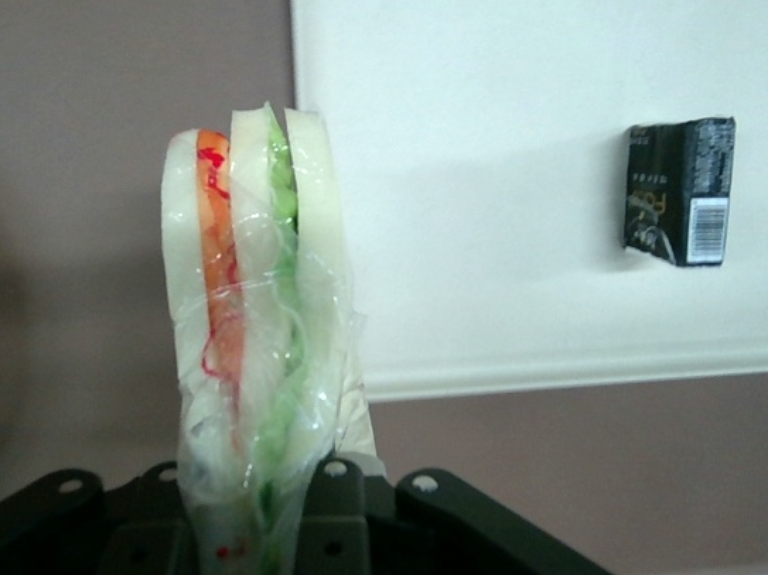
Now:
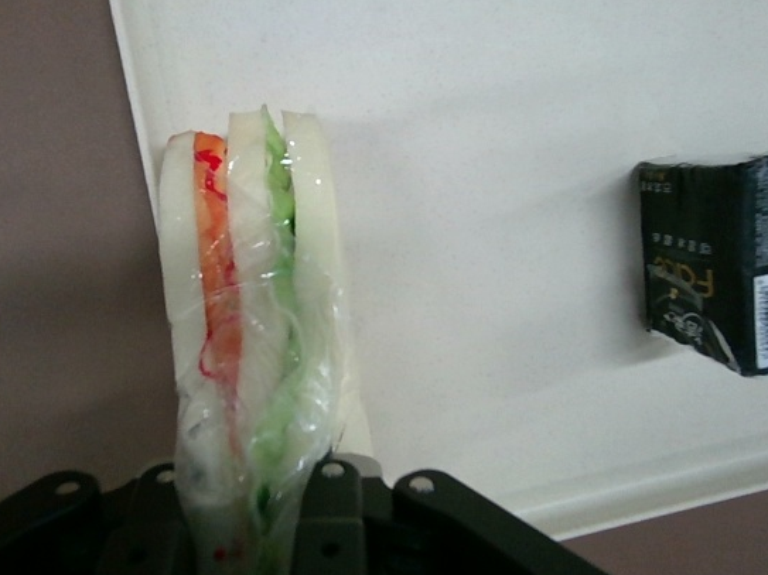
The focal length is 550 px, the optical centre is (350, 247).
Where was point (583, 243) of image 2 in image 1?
[584, 178]
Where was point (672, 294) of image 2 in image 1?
[641, 216]
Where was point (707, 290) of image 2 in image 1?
[662, 208]
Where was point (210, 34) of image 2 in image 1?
[348, 0]
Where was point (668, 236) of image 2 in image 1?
[642, 175]
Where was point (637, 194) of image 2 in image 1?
[627, 147]
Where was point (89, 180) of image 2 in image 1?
[255, 88]
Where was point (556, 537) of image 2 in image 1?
[539, 388]
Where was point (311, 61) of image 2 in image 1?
[413, 26]
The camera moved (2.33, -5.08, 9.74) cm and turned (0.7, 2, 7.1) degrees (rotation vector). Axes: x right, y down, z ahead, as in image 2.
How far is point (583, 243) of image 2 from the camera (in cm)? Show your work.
In image 1: (584, 178)
Lens distortion: small
Without the rotation = (584, 178) rotated by (-0.7, -2, -7.1) degrees = (552, 159)
Disparity in y = 159 − 243 = -84 px
Pixels from centre = 159 − 247 = -88 px
Depth = (focal length × move down − pixels from centre × move ahead) ÷ disparity = (550 × (-5.08) − (-88) × 9.74) ÷ (-84) = (-2794 − (-857.12)) ÷ (-84) = -1936.88 ÷ (-84) = 23.1 cm
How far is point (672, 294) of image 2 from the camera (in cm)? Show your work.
In image 1: (641, 216)
Lens distortion: small
Without the rotation = (641, 216) rotated by (-0.7, -2, -7.1) degrees = (611, 189)
Disparity in y = 189 − 294 = -105 px
Pixels from centre = 189 − 247 = -58 px
Depth = (focal length × move down − pixels from centre × move ahead) ÷ disparity = (550 × (-5.08) − (-58) × 9.74) ÷ (-105) = (-2794 − (-564.92)) ÷ (-105) = -2229.08 ÷ (-105) = 21.2 cm
